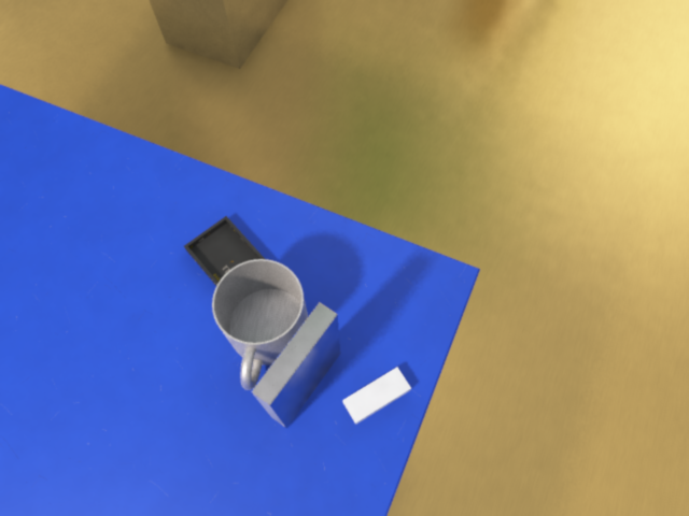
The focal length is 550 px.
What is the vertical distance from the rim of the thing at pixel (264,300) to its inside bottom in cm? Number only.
7

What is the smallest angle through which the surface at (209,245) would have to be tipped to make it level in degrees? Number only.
0

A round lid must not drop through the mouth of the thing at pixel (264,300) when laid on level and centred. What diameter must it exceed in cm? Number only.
8

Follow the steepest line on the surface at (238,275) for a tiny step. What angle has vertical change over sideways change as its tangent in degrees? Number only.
90

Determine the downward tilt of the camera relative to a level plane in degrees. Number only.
65

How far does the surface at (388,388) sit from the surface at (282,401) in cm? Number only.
12

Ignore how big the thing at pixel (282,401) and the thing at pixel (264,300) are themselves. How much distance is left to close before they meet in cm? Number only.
2

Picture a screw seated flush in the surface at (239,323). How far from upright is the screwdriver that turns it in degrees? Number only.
0

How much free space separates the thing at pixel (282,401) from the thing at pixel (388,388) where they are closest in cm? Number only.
3

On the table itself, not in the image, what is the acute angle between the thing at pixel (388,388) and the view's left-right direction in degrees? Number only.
31

